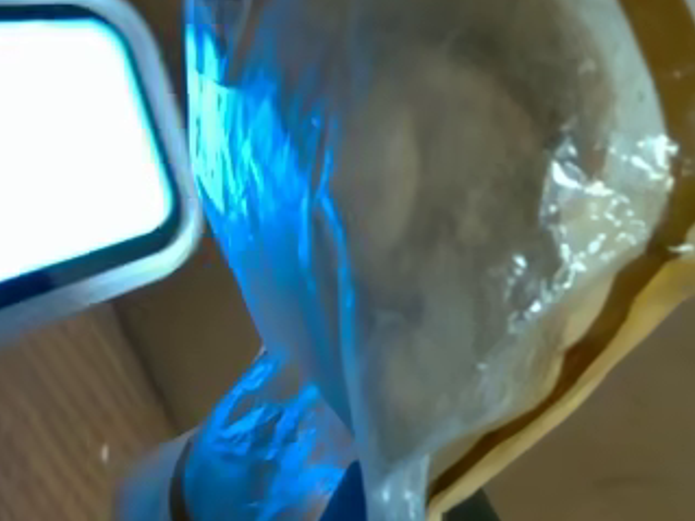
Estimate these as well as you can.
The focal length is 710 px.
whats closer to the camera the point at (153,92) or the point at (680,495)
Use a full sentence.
Of the point at (153,92) and the point at (680,495), the lower depth value goes to the point at (153,92).
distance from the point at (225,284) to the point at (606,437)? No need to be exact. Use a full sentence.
Measured point to point, the point at (225,284) and the point at (606,437) are 6 inches apart.
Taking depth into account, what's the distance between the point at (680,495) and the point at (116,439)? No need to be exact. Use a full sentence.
The real-world distance between the point at (680,495) and the point at (116,439) is approximately 9 inches.
